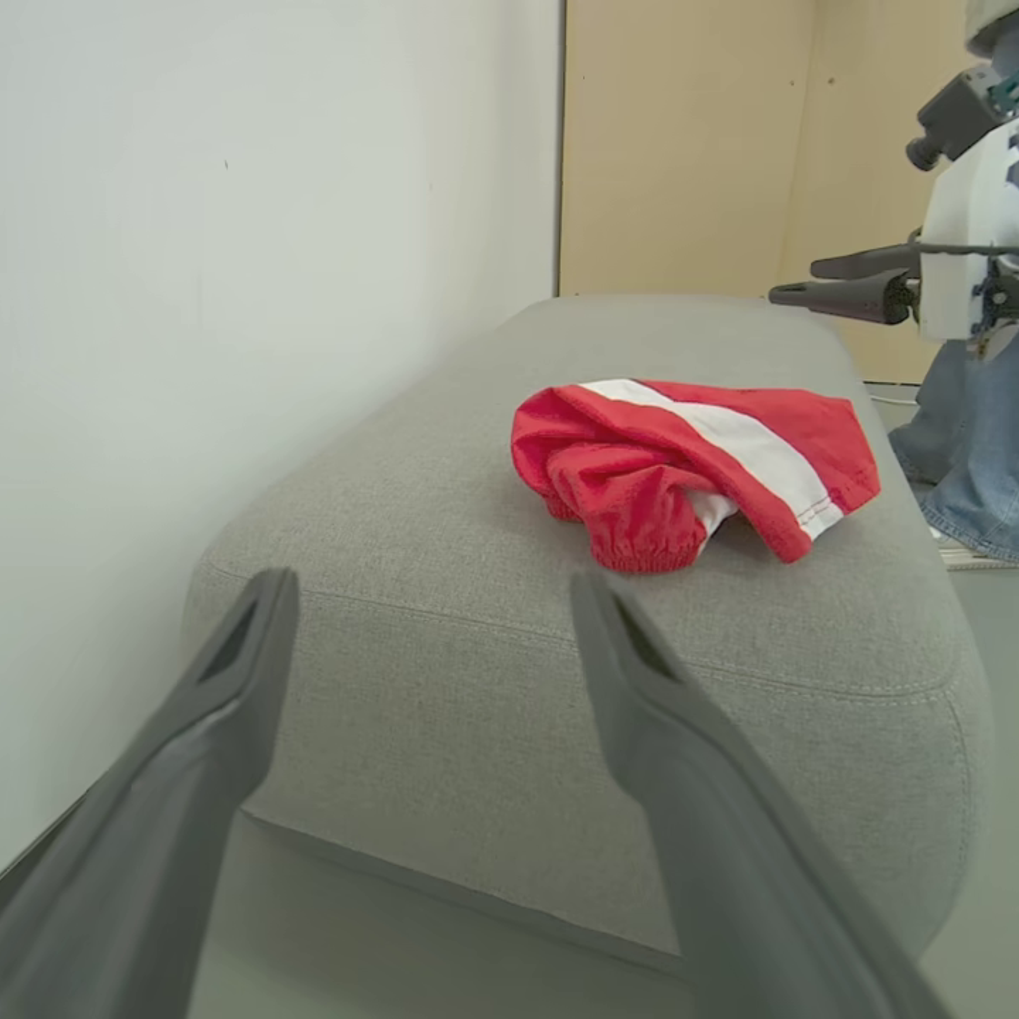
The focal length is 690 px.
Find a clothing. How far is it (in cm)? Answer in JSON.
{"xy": [647, 457], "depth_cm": 44.5}
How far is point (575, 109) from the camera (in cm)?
165.0
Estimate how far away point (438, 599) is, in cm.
46.9
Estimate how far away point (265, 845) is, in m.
0.719
